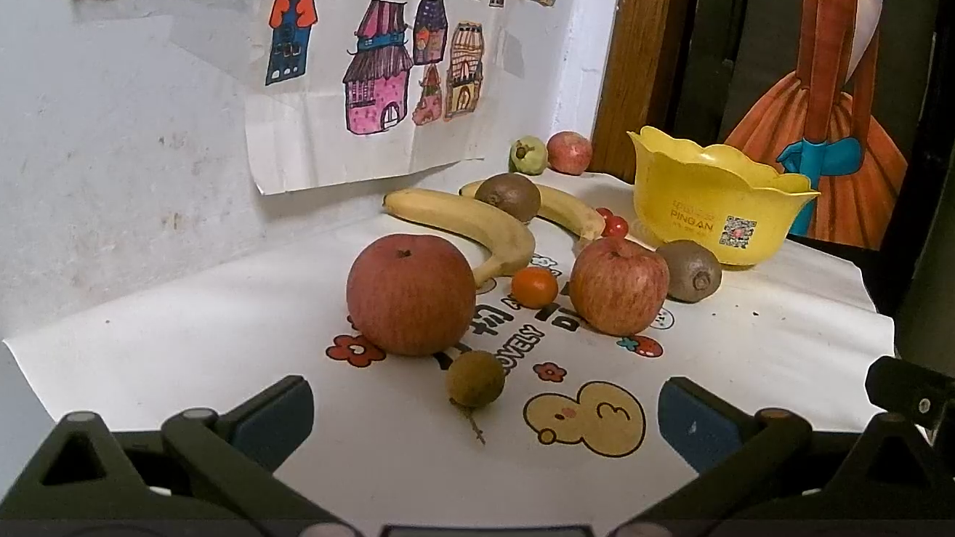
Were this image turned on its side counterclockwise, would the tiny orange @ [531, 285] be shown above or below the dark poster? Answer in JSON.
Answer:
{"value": "below"}
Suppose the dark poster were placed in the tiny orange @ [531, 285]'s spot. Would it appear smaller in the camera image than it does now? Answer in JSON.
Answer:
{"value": "no"}
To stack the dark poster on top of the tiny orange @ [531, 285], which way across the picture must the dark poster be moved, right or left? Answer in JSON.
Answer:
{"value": "left"}
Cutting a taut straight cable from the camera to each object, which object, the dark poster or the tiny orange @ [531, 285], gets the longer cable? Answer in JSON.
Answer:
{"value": "the dark poster"}
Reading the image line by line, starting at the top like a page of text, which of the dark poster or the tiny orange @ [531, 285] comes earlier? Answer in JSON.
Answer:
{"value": "the dark poster"}
